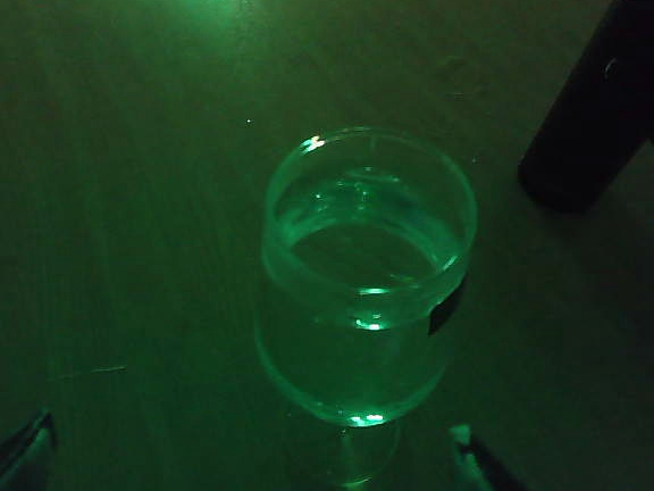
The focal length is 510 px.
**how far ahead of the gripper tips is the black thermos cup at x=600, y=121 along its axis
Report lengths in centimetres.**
Approximately 27.0 centimetres.

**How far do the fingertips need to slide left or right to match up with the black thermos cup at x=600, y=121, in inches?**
About 8.0 inches to the right, I think.

